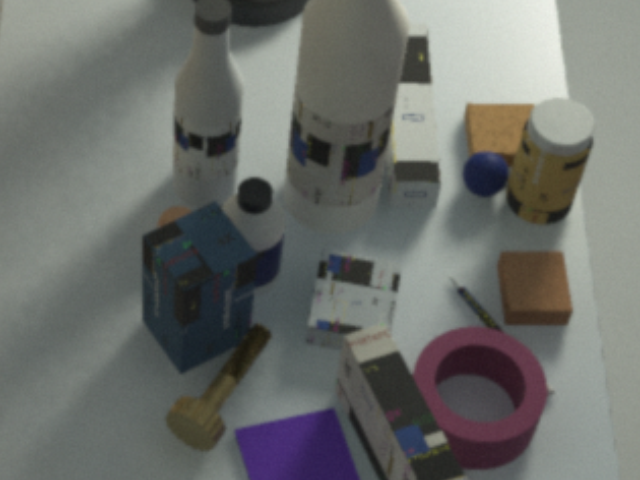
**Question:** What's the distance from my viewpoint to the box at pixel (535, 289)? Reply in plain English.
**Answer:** The camera is 1.52 metres from the box at pixel (535, 289).

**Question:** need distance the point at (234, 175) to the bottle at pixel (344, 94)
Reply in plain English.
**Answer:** Approximately 0.19 metres.

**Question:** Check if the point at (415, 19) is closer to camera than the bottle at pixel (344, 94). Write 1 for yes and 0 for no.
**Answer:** 0

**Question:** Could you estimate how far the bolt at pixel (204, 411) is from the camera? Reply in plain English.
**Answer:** 1.39 metres from the camera.

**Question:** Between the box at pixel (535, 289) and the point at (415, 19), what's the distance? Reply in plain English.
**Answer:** It's about 0.36 metres.

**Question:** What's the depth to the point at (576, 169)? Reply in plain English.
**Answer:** The point at (576, 169) sits about 1.53 metres away.

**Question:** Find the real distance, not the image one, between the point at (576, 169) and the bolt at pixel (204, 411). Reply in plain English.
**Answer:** That's roughly 0.40 metres.

